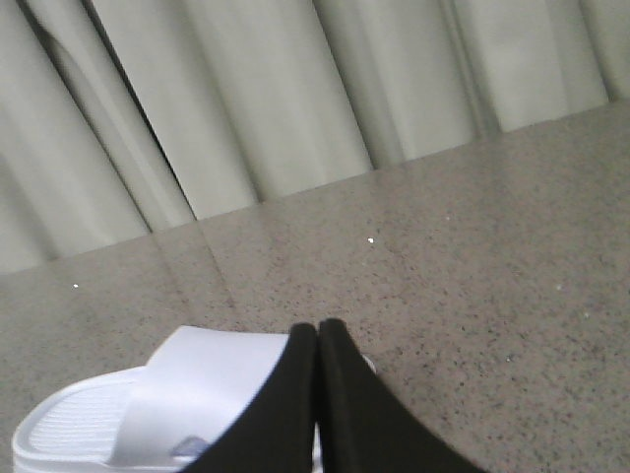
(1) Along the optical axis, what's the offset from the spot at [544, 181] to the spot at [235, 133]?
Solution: 20.8 cm.
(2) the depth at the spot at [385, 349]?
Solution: 31.2 cm.
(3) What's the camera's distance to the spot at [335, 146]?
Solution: 62.6 cm.
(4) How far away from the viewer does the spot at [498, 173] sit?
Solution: 50.0 cm.
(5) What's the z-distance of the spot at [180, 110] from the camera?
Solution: 62.8 cm.
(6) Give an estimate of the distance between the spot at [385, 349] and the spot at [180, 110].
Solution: 44.9 cm.
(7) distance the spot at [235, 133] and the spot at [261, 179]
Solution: 7.2 cm.
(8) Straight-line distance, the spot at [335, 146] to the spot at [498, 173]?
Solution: 21.3 cm.
